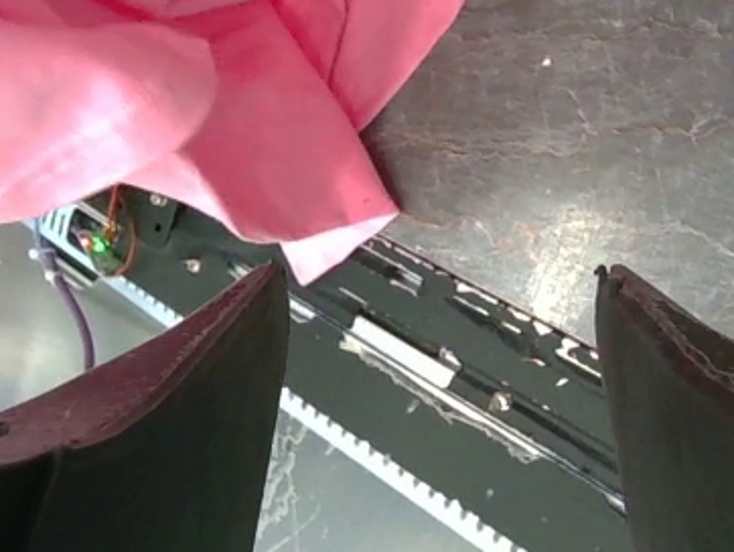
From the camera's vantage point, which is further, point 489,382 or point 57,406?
point 489,382

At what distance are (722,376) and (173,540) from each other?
0.07 m

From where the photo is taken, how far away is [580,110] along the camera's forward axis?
1.267 feet

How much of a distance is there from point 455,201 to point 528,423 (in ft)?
0.41

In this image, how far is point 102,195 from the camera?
589mm

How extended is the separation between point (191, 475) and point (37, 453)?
0.03 metres

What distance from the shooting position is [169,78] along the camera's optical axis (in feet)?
0.75

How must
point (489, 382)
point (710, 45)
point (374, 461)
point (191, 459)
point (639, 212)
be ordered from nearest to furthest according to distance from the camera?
point (191, 459)
point (710, 45)
point (639, 212)
point (489, 382)
point (374, 461)

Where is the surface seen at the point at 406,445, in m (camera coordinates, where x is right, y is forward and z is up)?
(0.023, 0.459, -0.095)

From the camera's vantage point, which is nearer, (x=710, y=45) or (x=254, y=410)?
(x=254, y=410)

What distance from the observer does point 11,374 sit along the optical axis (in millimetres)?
672

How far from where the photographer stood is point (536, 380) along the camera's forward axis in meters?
0.41

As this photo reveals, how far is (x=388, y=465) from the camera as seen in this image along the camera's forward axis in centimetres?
46.7

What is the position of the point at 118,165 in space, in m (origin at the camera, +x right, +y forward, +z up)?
(-0.072, 0.238, 0.033)

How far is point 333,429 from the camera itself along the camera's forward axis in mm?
488

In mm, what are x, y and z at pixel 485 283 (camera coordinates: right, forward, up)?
(64, 424, -4)

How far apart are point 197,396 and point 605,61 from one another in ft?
1.08

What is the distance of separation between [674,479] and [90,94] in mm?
182

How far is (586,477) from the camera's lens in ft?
1.31

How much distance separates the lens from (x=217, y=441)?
111 millimetres

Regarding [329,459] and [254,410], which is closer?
[254,410]

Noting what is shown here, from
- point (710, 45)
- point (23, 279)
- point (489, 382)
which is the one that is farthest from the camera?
point (23, 279)

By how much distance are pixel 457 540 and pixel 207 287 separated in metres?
0.23
